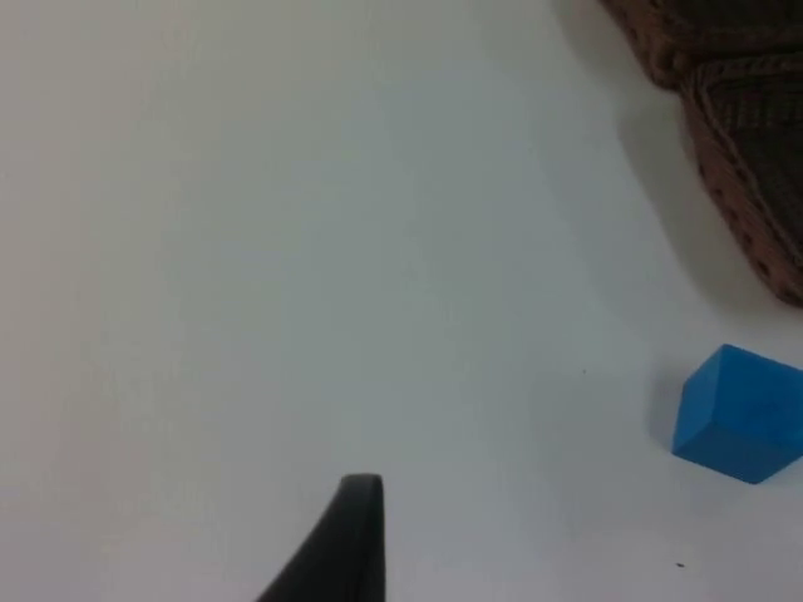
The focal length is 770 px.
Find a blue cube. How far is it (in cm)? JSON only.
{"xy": [739, 413], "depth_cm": 39.2}
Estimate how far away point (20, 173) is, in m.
0.475
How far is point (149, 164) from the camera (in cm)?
49.0
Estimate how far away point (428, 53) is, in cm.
57.2
